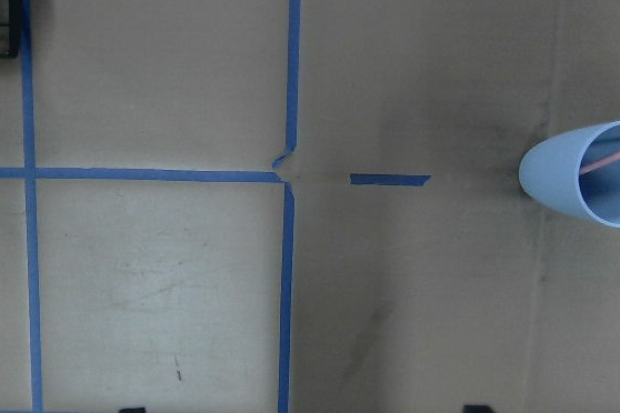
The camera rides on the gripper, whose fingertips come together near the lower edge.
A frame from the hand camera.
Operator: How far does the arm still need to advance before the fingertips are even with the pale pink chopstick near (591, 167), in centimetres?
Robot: Approximately 29.2 centimetres.
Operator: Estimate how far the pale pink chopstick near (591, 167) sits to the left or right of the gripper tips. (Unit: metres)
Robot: Right 0.268 metres.
